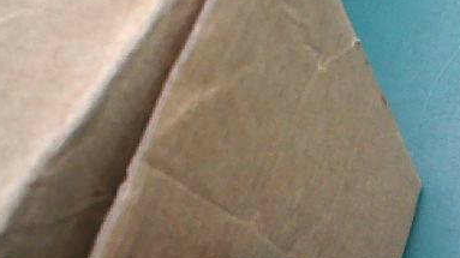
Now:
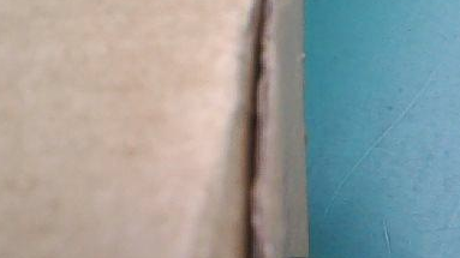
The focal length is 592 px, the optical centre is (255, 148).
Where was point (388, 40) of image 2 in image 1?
out of view
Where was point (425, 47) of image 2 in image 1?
out of view
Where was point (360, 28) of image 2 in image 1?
out of view
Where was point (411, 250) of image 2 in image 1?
out of view
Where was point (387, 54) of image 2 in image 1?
out of view
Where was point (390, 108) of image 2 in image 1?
out of view
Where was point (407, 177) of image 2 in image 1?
out of view
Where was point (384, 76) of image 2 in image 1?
out of view
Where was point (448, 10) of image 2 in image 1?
out of view
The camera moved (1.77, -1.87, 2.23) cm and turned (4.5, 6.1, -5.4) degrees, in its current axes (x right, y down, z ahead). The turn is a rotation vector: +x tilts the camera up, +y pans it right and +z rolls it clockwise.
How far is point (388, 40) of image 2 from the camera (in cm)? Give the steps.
In image 1: out of view, so can't triangulate
Depth by eye ≈ 26.8 cm
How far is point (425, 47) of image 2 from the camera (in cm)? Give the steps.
In image 1: out of view, so can't triangulate
Depth by eye ≈ 26.3 cm
